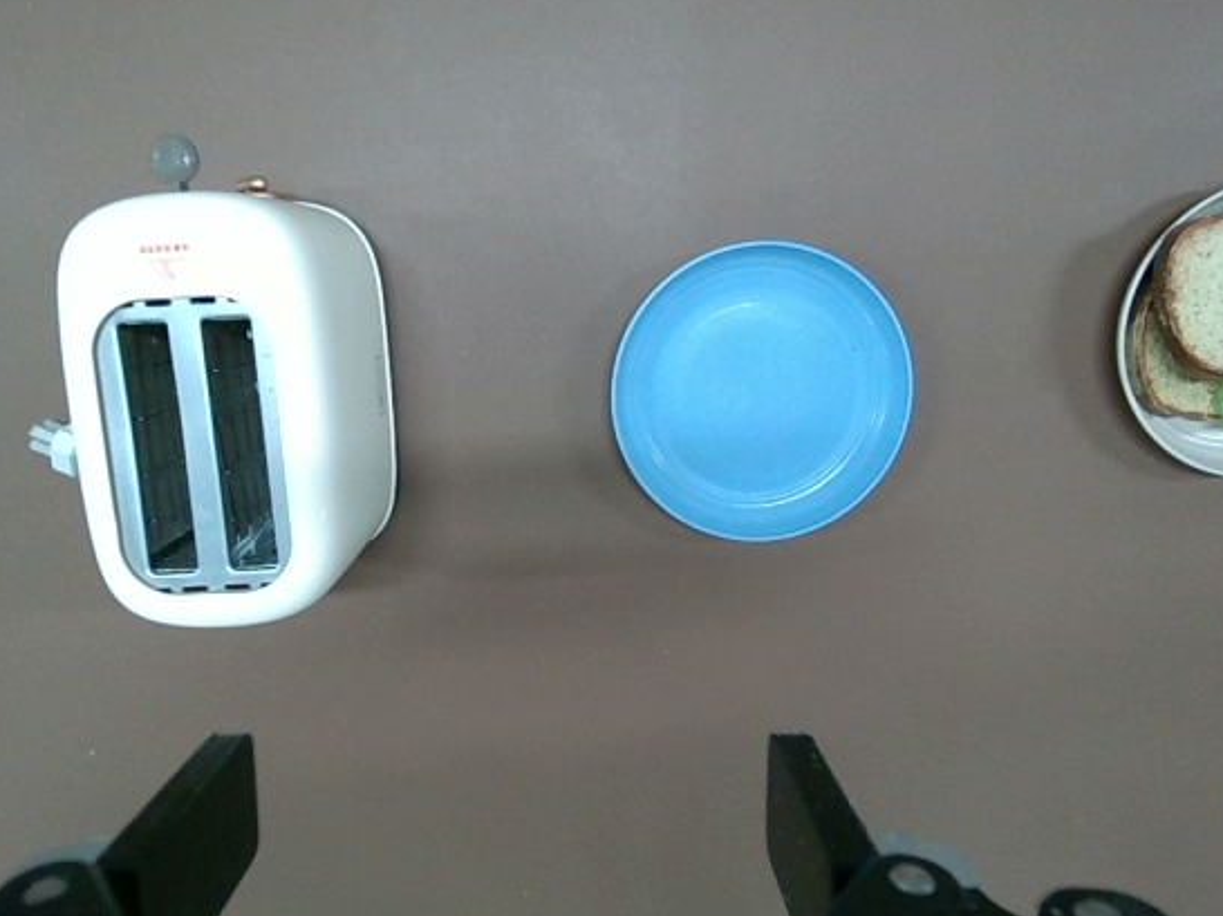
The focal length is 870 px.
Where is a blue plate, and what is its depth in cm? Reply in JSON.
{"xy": [764, 386], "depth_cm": 58.6}
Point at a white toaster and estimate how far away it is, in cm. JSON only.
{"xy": [227, 437], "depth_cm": 44.5}
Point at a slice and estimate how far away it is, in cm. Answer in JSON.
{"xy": [1217, 278], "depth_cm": 53.5}
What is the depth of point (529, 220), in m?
0.57
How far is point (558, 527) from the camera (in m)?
0.61
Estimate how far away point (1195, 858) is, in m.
0.66
